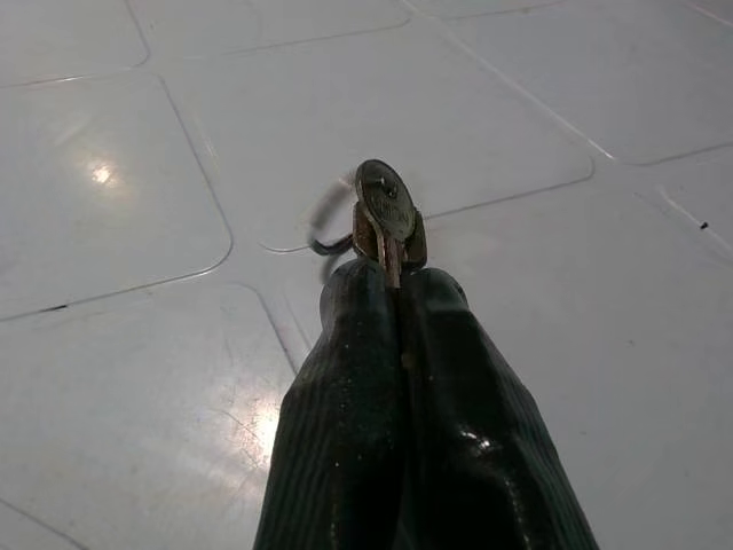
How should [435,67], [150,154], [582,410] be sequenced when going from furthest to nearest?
[435,67], [150,154], [582,410]

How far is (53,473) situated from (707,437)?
0.425ft

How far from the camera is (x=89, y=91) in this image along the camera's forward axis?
0.546 ft

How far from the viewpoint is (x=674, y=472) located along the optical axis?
9.0 cm

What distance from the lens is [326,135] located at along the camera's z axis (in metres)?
0.151

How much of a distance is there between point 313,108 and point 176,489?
0.124 meters

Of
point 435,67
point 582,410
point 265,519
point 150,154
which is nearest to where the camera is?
point 265,519

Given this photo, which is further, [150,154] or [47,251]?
[150,154]

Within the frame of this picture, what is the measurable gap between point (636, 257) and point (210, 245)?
113mm

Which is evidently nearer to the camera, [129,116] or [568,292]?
[568,292]

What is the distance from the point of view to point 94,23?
19.7 cm

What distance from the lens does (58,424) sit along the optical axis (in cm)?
9.4

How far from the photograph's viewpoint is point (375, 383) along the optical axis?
6.5cm

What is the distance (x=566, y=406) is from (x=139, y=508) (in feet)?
0.281

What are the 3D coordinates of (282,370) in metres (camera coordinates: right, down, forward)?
(-0.018, 0.021, 0.100)

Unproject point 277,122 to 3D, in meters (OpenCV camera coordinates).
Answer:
(-0.029, -0.050, 0.156)

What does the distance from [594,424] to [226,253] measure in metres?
0.094

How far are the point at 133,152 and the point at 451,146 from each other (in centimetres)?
10.1

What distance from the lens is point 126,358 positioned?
104 mm

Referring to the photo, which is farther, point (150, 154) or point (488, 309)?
point (150, 154)

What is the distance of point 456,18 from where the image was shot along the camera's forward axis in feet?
0.676

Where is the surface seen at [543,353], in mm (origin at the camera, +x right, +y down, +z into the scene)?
(40, 19, 105)

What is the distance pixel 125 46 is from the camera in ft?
0.609
